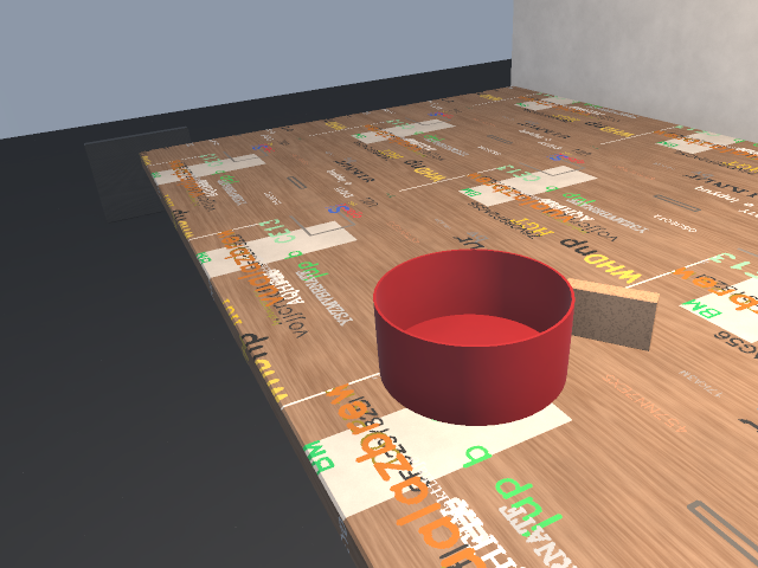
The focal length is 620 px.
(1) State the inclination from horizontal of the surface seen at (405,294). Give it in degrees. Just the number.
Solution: 90
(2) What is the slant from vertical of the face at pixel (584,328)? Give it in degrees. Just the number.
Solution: 0
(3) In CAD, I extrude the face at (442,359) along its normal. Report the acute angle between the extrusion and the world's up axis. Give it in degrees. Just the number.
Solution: 90
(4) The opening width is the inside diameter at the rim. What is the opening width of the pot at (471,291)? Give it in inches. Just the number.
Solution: 5.9
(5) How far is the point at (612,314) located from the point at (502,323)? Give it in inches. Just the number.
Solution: 3.8
